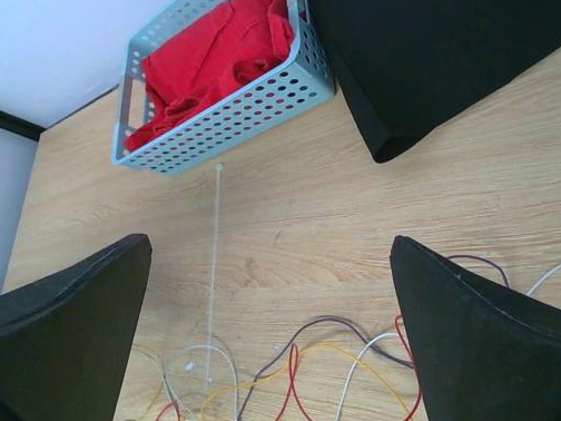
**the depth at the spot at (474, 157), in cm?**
about 33.6cm

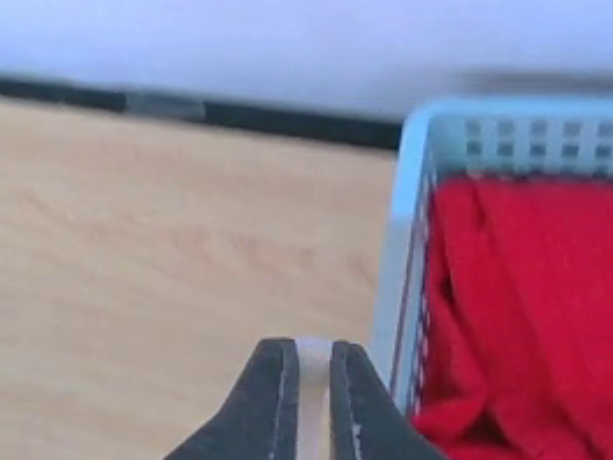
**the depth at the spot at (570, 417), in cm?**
about 36.7cm

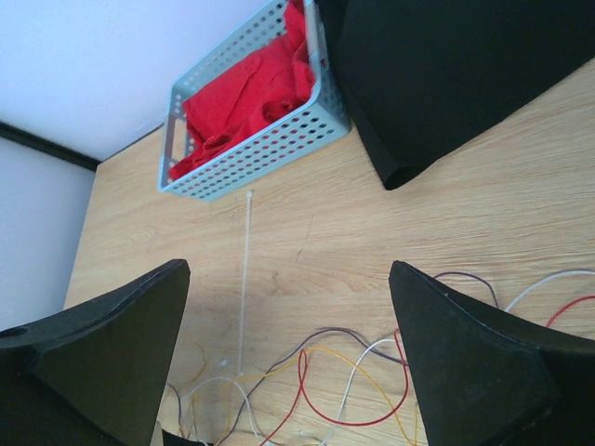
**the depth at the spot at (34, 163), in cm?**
about 89.1cm

